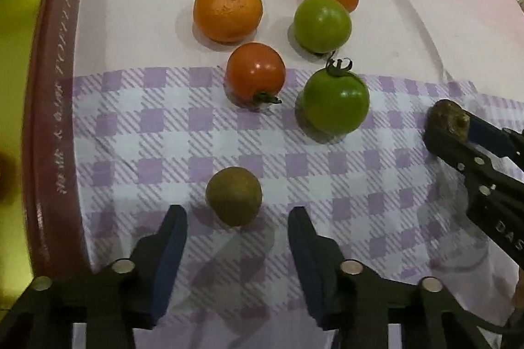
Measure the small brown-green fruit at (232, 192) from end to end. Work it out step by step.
Actual span ≈ 2.7 cm
Edge pixels: (214, 174), (256, 216)
Span in pixels = √((256 − 214)² + (216 − 174)²) = 59 px
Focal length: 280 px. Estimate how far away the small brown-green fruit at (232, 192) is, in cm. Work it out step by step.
Distance = focal length × actual span ÷ span in pixels = 280 × 2.7 ÷ 59 = 12.8 cm
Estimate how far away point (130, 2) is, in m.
0.165
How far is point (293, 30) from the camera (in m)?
0.176
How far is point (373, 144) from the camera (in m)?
0.160
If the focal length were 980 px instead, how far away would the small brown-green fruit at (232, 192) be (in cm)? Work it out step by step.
Distance = focal length × actual span ÷ span in pixels = 980 × 2.7 ÷ 59 = 44.8 cm
